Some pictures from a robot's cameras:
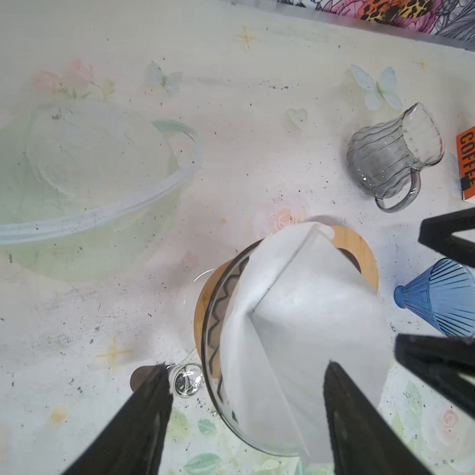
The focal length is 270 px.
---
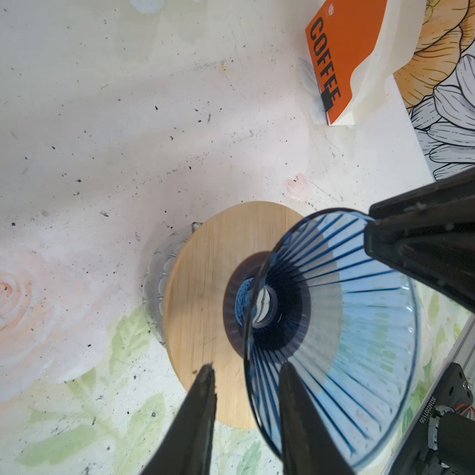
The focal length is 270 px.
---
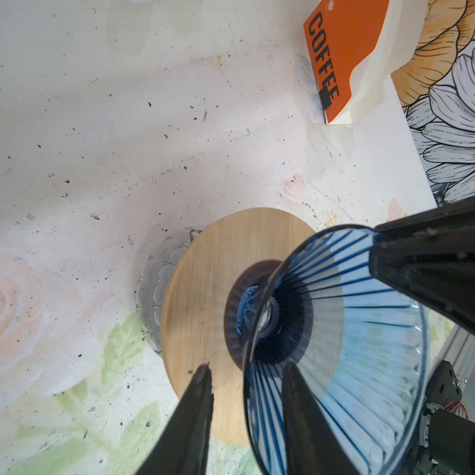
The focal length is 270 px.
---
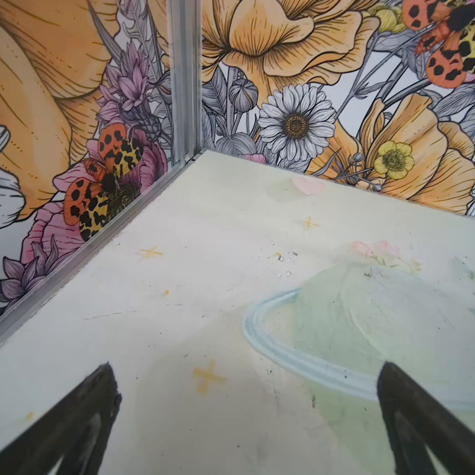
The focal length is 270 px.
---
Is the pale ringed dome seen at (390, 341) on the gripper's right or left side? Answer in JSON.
{"result": "right"}
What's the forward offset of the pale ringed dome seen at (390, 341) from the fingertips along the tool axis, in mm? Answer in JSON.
{"result_mm": 106}
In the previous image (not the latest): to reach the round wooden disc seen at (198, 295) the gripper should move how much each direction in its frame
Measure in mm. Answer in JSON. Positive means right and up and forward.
{"right_mm": -23, "up_mm": 1, "forward_mm": 43}
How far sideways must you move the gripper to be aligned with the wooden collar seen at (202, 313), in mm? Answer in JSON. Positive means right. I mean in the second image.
{"right_mm": -22}
